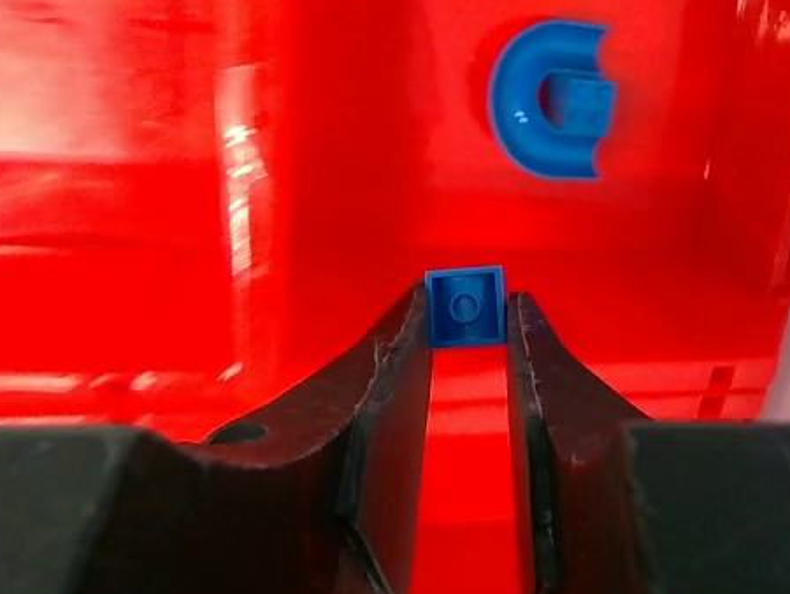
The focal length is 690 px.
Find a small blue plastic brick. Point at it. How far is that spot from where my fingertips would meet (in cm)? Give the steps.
Where the fingertips would meet: pixel (468, 303), depth: about 14.9 cm
Small blue plastic brick: pixel (466, 296), depth: about 15.2 cm
Forward = object depth - fingertip depth = 15.2 - 14.9 = 0.3 cm
Right of the fingertips: about -0.1 cm
Down from the fingertips: about -0.1 cm
Straight-line distance = sqrt(forward^2 + right^2 + down^2) = sqrt(0.3^2 + (-0.1)^2 + (-0.1)^2) = 0.3 cm
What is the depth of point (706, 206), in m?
0.249
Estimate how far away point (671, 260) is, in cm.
25.0
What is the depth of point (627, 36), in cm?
22.5
